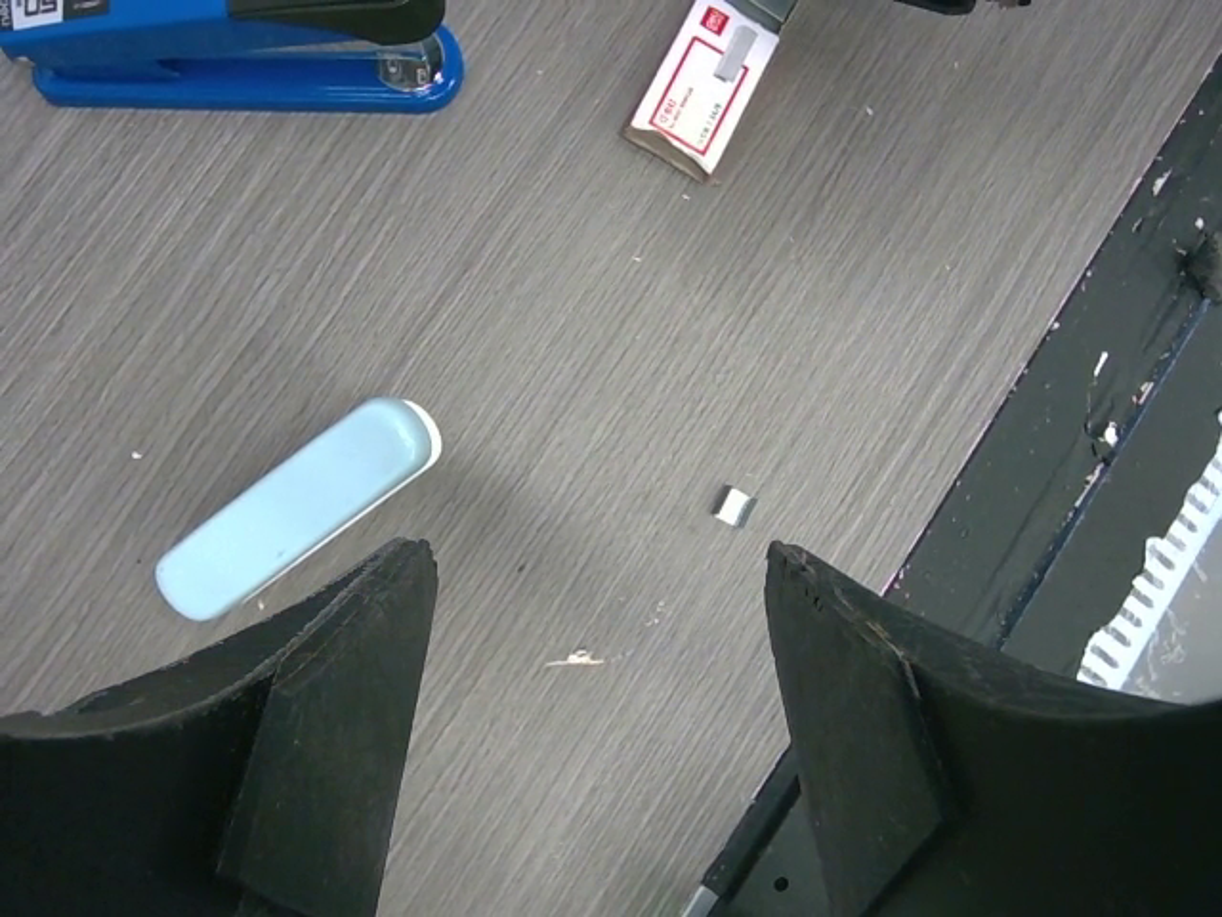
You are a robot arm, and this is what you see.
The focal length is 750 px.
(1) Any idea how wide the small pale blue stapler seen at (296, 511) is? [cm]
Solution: 2.9 cm
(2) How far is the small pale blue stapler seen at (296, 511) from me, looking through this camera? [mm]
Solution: 244 mm
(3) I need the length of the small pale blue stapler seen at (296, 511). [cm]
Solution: 10.6 cm
